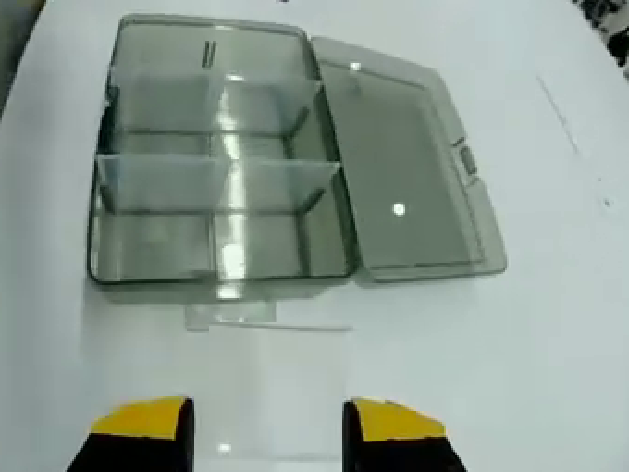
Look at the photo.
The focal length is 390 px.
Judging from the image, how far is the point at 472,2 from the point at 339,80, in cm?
Around 38.6 cm, point to point.
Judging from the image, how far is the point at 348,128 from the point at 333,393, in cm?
Around 15.2 cm, point to point.
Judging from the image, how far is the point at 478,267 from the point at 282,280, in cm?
Around 13.1 cm, point to point.
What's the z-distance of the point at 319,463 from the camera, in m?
It's about 0.179 m away.
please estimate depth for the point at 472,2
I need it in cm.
Estimated at 46.2 cm.
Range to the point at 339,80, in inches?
Its depth is about 9.6 in.
